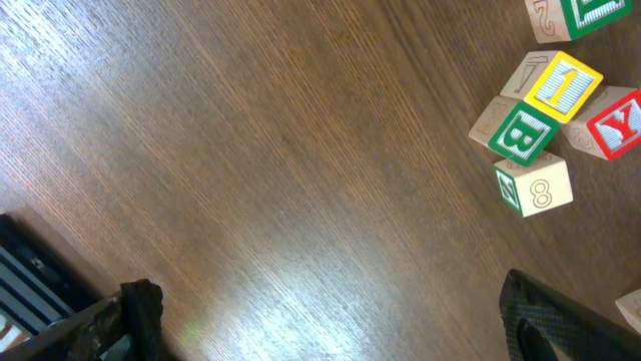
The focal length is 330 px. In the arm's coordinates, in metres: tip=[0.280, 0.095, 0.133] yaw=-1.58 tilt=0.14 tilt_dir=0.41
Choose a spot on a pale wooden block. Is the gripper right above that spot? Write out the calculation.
Pale wooden block: pixel (535, 186)
Spot straight below the gripper: (331, 163)
Gap right in the picture ≈ 0.125 m
Gap up in the picture ≈ -0.003 m
Picture right, in the arm's axes = (cos(yaw), sin(yaw)) = (cos(-1.58), sin(-1.58)) = (-0.009, -1.000)
Picture up, in the arm's axes = (-sin(yaw), cos(yaw)) = (1.000, -0.009)
Move = gap right × picture right + gap up × picture up = 0.125 × (-0.009, -1.000) + (-0.003) × (1.000, -0.009) = (-0.004, -0.125) m
Target = tip + move = (0.280, 0.095) + (-0.004, -0.125) = (0.276, -0.030) m
Length of the move = √((-0.004)² + (-0.125)²) = 0.125 m
Lined up (within 0.02 m)? 0.125 ≥ 0.02, so no
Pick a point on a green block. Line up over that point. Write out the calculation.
Green block: pixel (528, 128)
Spot straight below the gripper: (331, 163)
Gap right in the picture ≈ 0.114 m
Gap up in the picture ≈ 0.032 m
Picture right, in the arm's axes = (cos(yaw), sin(yaw)) = (cos(-1.58), sin(-1.58)) = (-0.009, -1.000)
Picture up, in the arm's axes = (-sin(yaw), cos(yaw)) = (1.000, -0.009)
Move = gap right × picture right + gap up × picture up = 0.114 × (-0.009, -1.000) + 0.032 × (1.000, -0.009) = (0.031, -0.114) m
Target = tip + move = (0.280, 0.095) + (0.031, -0.114) = (0.311, -0.019) m
Length of the move = √(0.031² + (-0.114)²) = 0.118 m
Already lined up (within 0.02 m)? 0.118 ≥ 0.02, so no
